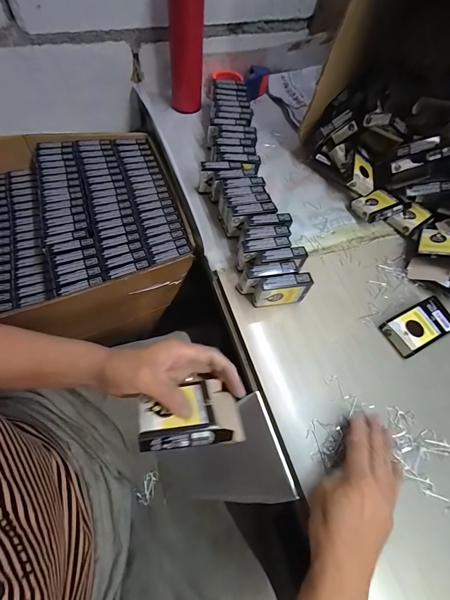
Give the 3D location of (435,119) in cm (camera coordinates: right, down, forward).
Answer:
(35.7, -30.7, 51.1)

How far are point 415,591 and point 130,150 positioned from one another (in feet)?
2.513

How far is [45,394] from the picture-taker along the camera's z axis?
0.453 metres

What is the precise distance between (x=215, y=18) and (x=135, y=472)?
2.871 feet

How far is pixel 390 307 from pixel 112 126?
2.436ft

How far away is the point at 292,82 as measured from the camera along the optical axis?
736 millimetres

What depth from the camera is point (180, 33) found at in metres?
0.538

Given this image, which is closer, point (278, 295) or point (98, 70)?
point (278, 295)

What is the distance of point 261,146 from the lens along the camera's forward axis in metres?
0.628

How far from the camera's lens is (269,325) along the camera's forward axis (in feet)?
1.433

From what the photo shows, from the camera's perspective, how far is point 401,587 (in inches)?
12.98

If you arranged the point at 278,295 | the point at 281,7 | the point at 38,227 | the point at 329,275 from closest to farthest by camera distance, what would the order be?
the point at 278,295, the point at 329,275, the point at 38,227, the point at 281,7

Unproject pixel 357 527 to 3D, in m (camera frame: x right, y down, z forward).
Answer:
(0.116, 0.199, 0.281)

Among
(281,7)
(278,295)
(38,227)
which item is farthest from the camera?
(281,7)

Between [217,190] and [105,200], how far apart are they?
0.671ft

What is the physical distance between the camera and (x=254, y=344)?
42.7 centimetres

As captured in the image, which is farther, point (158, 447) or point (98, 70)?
point (98, 70)

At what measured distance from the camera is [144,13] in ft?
2.069

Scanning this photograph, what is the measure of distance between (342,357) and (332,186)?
0.348 metres

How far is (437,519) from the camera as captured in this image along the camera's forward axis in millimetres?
354

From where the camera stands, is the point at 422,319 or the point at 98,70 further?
the point at 98,70

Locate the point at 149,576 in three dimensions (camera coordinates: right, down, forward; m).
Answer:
(-0.096, 0.348, 0.399)

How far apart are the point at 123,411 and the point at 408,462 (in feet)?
1.262
